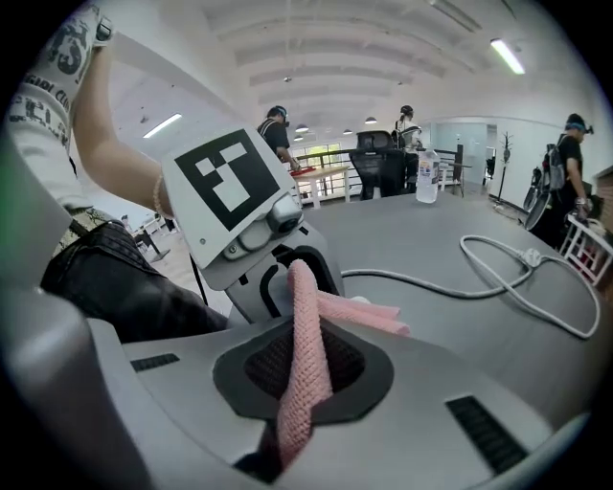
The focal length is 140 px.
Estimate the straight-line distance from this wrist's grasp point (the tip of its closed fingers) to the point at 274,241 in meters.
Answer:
0.064

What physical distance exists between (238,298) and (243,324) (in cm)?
9.9

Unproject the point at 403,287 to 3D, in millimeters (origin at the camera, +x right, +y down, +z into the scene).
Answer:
(133, 63, 177)

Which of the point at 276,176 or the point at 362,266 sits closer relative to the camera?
the point at 276,176

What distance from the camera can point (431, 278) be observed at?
175mm

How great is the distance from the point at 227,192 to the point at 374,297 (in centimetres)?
19.9

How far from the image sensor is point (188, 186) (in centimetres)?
6.7

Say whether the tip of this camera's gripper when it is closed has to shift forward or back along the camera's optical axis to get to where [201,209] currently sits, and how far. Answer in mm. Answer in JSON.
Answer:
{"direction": "back", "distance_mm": 34}

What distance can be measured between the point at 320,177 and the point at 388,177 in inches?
27.61

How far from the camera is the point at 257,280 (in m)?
0.116

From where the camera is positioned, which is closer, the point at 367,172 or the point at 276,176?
the point at 276,176

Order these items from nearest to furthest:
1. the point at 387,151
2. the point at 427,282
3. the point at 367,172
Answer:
the point at 427,282 → the point at 387,151 → the point at 367,172

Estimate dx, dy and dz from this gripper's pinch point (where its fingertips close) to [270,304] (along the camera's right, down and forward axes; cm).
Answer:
(-2.7, 0.2, 1.3)

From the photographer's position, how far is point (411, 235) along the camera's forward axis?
0.906 ft

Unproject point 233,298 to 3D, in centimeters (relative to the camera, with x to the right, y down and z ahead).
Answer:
(-6.1, 4.4, 10.4)

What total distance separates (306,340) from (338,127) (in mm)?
5519

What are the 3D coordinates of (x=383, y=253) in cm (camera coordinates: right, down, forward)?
(13.7, 1.9, 24.8)

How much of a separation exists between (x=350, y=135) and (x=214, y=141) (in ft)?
17.996

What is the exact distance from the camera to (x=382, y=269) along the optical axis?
0.705 feet

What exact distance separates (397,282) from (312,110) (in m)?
5.477

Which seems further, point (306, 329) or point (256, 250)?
point (256, 250)

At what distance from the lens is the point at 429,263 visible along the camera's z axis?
0.200 meters

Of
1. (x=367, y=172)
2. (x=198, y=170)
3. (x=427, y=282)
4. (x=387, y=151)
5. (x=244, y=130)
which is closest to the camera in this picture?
(x=198, y=170)

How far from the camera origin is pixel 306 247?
149mm

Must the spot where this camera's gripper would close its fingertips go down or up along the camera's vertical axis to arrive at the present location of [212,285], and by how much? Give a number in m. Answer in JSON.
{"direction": "up", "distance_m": 0.021}

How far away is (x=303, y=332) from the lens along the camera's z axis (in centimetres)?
7.8

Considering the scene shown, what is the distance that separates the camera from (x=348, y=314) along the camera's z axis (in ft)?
0.384
